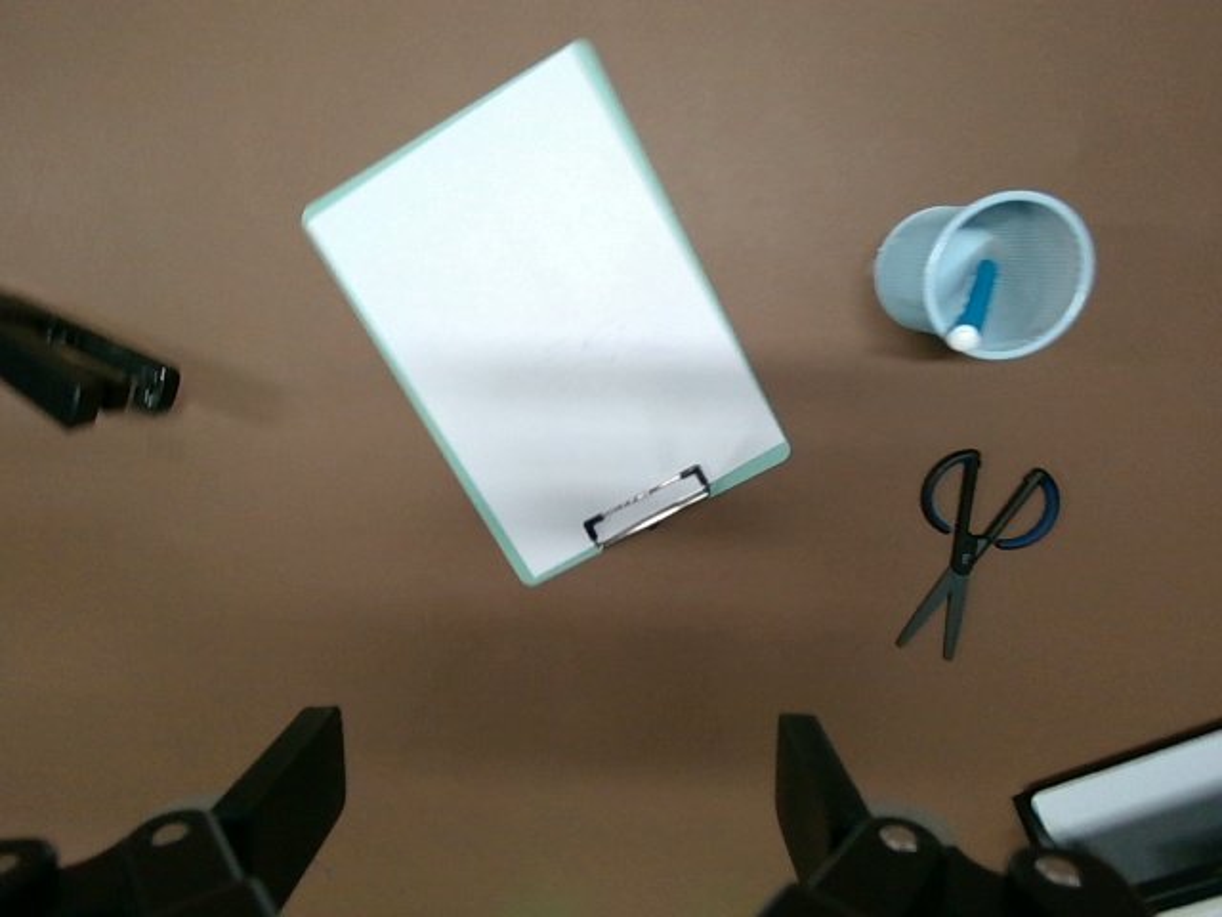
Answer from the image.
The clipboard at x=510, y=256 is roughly 8.7 inches across.
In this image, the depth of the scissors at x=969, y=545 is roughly 21.0 inches.
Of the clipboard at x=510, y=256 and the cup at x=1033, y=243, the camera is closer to the cup.
